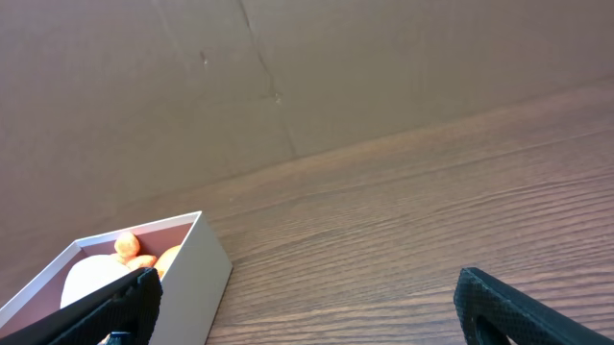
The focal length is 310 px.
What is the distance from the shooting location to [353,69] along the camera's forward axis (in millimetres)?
560

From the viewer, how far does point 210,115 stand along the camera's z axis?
612 millimetres

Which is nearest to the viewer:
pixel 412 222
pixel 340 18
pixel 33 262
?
pixel 412 222

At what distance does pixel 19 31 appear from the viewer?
0.55 metres

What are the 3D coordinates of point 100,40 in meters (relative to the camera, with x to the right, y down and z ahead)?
(-0.373, -0.238, 0.552)

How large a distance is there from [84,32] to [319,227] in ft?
1.77

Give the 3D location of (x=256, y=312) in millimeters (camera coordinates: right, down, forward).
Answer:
(-54, 148, 328)

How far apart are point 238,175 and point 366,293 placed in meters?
0.43

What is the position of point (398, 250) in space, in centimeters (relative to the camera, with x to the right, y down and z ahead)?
(10.0, 8.5, 34.3)

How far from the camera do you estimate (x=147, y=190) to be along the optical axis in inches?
27.57

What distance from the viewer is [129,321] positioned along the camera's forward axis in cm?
8.1

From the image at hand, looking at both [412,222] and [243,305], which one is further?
[412,222]

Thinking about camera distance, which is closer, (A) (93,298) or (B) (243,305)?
(A) (93,298)

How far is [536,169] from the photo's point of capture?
0.39m

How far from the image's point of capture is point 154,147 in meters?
0.65

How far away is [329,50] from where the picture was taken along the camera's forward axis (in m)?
0.55

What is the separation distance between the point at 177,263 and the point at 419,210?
28.3cm

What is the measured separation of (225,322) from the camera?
329 millimetres

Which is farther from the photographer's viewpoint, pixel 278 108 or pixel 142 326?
pixel 278 108

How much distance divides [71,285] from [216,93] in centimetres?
38.1

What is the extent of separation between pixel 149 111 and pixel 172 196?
186mm

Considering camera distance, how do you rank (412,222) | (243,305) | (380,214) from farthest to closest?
(380,214) → (412,222) → (243,305)

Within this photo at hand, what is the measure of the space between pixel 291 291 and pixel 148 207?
0.47 metres
